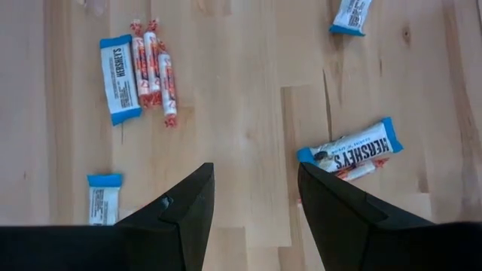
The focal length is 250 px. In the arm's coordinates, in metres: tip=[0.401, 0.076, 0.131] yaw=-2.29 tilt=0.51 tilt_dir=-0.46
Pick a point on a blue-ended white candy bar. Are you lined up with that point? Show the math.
Blue-ended white candy bar: pixel (119, 79)
Where the gripper would land: (269, 170)
Offset right in the image ≈ -0.150 m
Offset up in the image ≈ 0.091 m
Image right, in the arm's axes = (cos(yaw), sin(yaw)) = (cos(-2.29), sin(-2.29)) = (-0.659, -0.752)
Image up, in the arm's axes = (-sin(yaw), cos(yaw)) = (0.752, -0.659)
Move = offset right × image right + offset up × image up = -0.150 × (-0.659, -0.752) + 0.091 × (0.752, -0.659) = (0.167, 0.053) m
New position = tip + move = (0.401, 0.076) + (0.167, 0.053) = (0.568, 0.129) m
Length of the move = √(0.167² + 0.053²) = 0.175 m
Lined up (within 0.02 m)? 0.175 ≥ 0.02, so no
